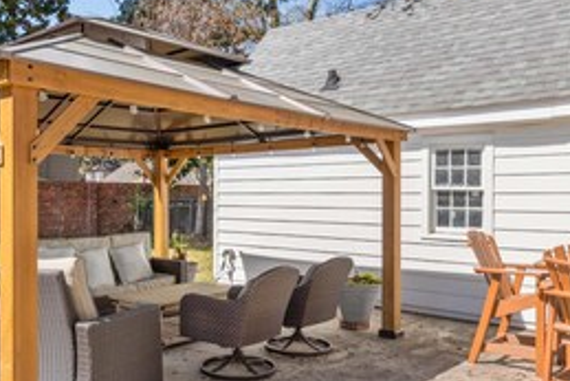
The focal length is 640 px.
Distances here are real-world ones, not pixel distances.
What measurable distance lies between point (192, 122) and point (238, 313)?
3.63 meters

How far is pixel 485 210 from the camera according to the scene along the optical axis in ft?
26.4

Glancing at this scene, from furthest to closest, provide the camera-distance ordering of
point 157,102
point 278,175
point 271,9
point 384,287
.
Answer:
point 271,9 > point 278,175 > point 384,287 > point 157,102

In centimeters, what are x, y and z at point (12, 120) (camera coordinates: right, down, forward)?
(-149, -38, 329)

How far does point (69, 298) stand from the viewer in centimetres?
417

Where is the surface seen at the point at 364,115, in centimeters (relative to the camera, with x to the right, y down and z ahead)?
(74, -74, 647)

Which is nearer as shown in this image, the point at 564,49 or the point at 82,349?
the point at 82,349

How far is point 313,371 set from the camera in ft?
18.9

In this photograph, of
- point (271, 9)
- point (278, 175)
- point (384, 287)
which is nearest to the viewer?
point (384, 287)

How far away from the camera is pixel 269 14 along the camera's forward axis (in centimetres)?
1875

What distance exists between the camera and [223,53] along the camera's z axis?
6.52 metres

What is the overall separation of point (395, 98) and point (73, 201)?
1149 cm

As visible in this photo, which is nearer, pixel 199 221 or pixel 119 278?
pixel 119 278

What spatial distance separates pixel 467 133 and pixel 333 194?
2120mm

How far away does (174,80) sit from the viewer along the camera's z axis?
430cm

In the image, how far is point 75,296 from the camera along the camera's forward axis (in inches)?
166

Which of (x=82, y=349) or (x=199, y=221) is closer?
(x=82, y=349)

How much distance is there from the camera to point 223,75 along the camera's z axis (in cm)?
572

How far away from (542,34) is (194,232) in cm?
1474

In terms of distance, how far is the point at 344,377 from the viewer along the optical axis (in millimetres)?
5600

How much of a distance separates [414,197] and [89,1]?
12776mm

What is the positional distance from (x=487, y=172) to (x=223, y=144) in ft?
10.9

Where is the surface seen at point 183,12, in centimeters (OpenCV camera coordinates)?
(-280, -480, 1694)
